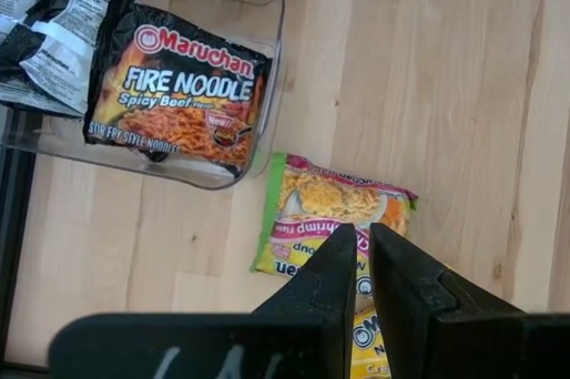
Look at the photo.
Question: How far would my fingertips travel in a straight line to get to the yellow Maruchan noodle packet at (368, 361)?
(A) 0.081 m
(B) 0.464 m
(C) 0.259 m
(D) 0.145 m
Answer: C

